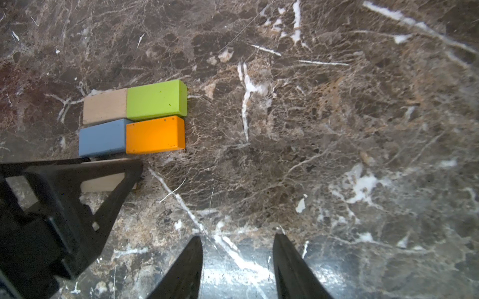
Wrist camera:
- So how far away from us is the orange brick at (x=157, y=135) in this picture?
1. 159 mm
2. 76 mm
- 1. 159 mm
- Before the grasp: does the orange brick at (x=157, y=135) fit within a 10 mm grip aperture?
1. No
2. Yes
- 1. No
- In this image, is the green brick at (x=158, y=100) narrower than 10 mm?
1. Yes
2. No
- 2. No
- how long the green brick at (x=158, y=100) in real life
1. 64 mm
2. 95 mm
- 1. 64 mm
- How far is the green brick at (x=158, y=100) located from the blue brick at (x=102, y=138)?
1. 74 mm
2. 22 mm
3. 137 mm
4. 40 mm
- 1. 74 mm
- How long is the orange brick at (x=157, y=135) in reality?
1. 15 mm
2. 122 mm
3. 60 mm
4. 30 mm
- 3. 60 mm
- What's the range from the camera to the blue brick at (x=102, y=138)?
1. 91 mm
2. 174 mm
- 2. 174 mm
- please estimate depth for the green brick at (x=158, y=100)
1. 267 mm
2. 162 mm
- 2. 162 mm
